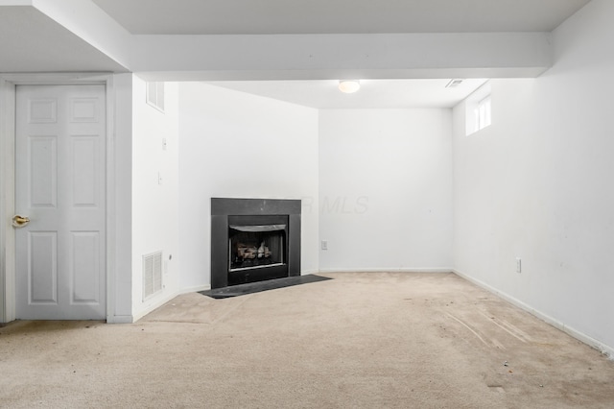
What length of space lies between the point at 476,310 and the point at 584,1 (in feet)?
8.16

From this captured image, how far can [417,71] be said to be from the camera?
3254mm

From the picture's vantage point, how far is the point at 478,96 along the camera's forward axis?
16.4 feet

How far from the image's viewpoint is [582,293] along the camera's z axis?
2.74 metres

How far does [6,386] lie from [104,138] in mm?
1882

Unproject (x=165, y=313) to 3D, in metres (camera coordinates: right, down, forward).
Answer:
(-1.22, 0.94, 3.46)

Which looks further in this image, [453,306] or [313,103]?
[313,103]

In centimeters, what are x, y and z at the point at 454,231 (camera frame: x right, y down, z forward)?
(212, 39, 577)

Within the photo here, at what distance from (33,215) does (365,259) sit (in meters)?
4.07

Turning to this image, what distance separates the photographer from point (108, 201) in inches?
124

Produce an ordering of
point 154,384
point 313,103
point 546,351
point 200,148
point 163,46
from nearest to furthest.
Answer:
point 154,384 → point 546,351 → point 163,46 → point 200,148 → point 313,103

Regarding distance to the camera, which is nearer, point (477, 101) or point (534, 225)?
point (534, 225)

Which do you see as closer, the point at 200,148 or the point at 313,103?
the point at 200,148

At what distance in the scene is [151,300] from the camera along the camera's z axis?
3535mm

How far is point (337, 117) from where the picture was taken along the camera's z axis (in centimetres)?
587

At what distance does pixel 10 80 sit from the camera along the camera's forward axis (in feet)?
10.4

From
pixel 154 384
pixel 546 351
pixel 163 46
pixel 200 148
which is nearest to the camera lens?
pixel 154 384

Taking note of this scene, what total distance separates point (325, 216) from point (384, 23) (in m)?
3.22

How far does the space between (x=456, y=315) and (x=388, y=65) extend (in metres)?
2.14

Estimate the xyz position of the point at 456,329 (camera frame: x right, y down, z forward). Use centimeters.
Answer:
(111, 93, 298)

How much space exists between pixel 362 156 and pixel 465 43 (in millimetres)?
2783

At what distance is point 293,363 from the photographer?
7.59 ft

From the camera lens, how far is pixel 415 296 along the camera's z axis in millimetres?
4168
